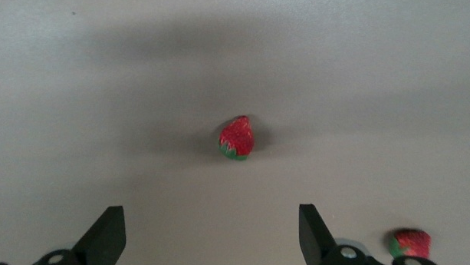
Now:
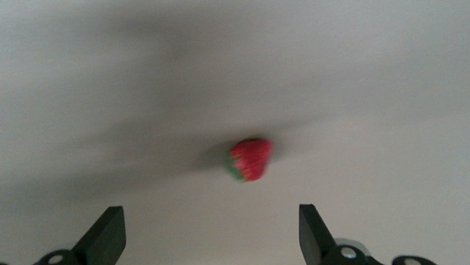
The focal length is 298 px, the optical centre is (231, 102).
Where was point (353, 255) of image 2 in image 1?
on the gripper
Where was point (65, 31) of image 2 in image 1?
[290, 132]
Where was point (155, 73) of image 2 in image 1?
[347, 168]
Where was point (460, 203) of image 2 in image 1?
out of view
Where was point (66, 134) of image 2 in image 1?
[262, 203]
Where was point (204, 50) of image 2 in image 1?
[389, 156]
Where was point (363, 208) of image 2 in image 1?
out of view
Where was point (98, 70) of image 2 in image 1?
[305, 160]
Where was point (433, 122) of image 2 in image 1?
out of view
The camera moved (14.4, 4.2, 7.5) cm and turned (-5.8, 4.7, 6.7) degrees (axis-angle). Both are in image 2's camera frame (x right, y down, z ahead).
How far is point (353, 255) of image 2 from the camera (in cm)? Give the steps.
In image 1: it moves with the camera, so can't triangulate
Depth ≈ 10.1 cm
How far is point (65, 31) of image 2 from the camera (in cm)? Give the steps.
In image 1: (290, 132)
Lens distortion: small
With the camera's turn undone = (290, 132) rotated by (5.8, -4.7, -6.7) degrees = (266, 96)
Shift in x = 266 − 65 = 201 px
Pixels from centre = 266 − 231 = 35 px
Depth = (focal length × move right − pixels from centre × move ahead) ÷ shift = (298 × 14.4 − 35 × 7.5) ÷ 201 = (4291.2 − 262.5) ÷ 201 = 4028.7 ÷ 201 = 20.0 cm
